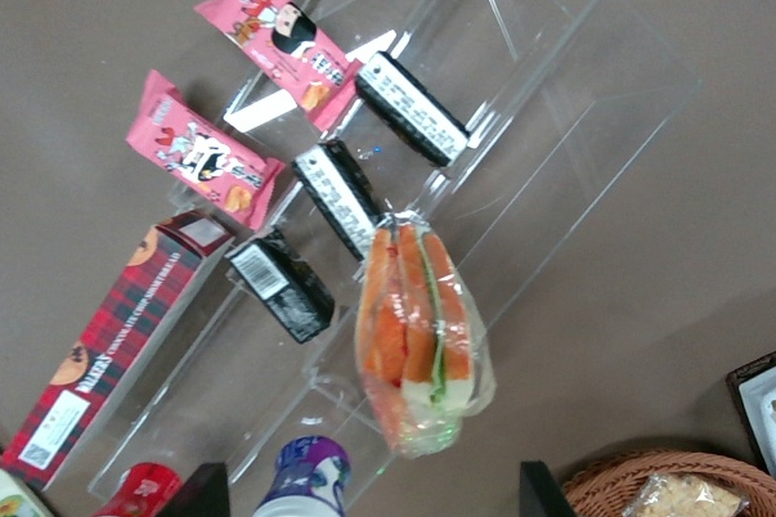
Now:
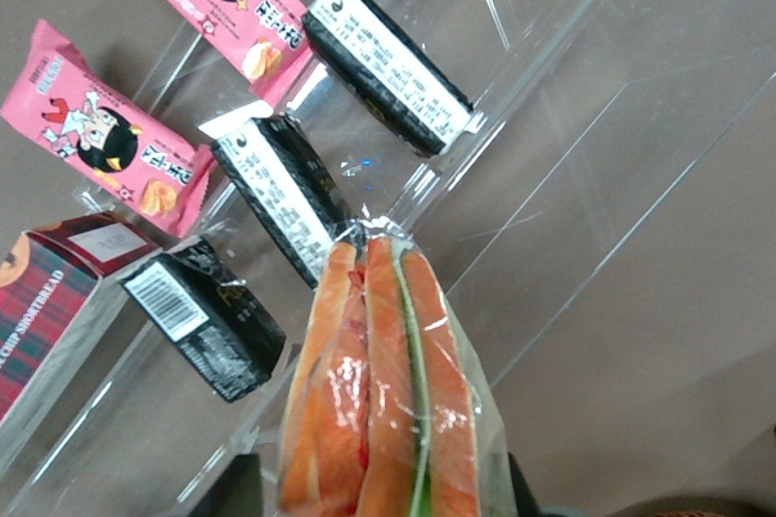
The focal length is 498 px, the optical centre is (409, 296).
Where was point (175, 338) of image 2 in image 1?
[265, 297]
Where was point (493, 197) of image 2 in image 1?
[490, 192]
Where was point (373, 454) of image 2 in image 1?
[410, 348]
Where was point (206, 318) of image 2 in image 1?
[286, 283]
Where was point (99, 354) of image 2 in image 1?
[182, 321]
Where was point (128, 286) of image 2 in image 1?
[233, 261]
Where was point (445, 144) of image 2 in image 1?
[451, 159]
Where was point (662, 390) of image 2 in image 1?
[632, 347]
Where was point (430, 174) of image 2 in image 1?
[441, 177]
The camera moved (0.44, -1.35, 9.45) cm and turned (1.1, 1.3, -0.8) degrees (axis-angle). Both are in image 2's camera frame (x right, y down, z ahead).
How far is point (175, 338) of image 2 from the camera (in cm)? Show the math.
Match in image 1: (265, 297)
Lens distortion: small
Without the rotation = (265, 297) rotated by (-1.1, -1.3, 0.8) degrees = (253, 304)
Parallax in x = 253 - 175 = 78 px
Pixels from centre = 253 - 409 = -156 px
Depth = (focal length * move right - pixels from centre * move ahead) / parallax = (498 * 0.44 - (-156) * 9.45) / 78 = (219.12 - (-1474.2)) / 78 = 1693.32 / 78 = 21.7 cm
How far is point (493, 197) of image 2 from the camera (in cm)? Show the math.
Match in image 1: (490, 192)
Lens distortion: small
Without the rotation = (490, 192) rotated by (-1.1, -1.3, 0.8) degrees = (480, 203)
Parallax in x = 480 - 493 = -13 px
Pixels from centre = 480 - 409 = 71 px
Depth = (focal length * move right - pixels from centre * move ahead) / parallax = (498 * 0.44 - 71 * 9.45) / (-13) = (219.12 - 670.95) / (-13) = -451.83 / (-13) = 34.8 cm
